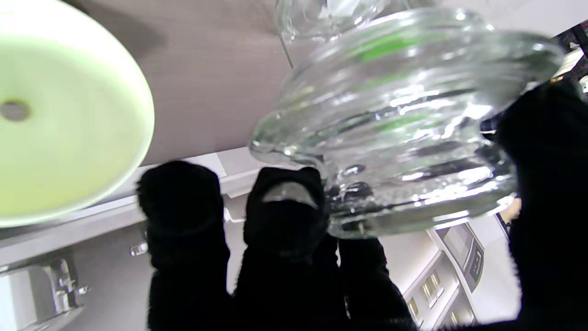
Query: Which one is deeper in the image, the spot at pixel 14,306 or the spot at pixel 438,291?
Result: spot at pixel 438,291
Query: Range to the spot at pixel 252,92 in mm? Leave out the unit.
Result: 333
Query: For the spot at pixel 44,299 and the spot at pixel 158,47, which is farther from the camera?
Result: spot at pixel 44,299
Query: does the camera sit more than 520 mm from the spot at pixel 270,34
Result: no
